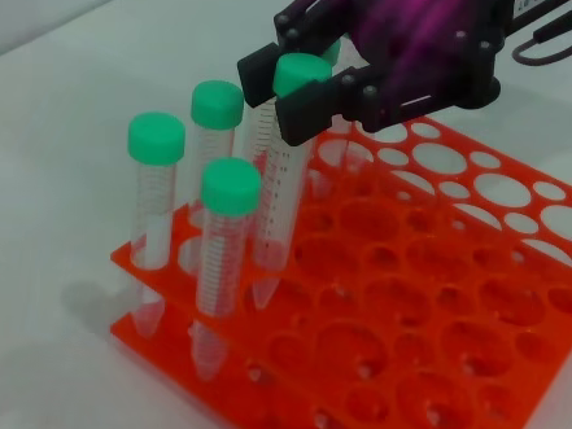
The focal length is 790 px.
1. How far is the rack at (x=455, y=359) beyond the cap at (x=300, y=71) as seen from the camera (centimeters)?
Roughly 5.4cm farther from the camera.
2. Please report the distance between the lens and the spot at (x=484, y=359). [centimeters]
33.3cm, roughly.
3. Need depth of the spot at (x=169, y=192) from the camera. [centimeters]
I'd say 29.1cm.
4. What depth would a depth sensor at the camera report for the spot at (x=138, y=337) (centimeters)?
Depth: 33.9cm.
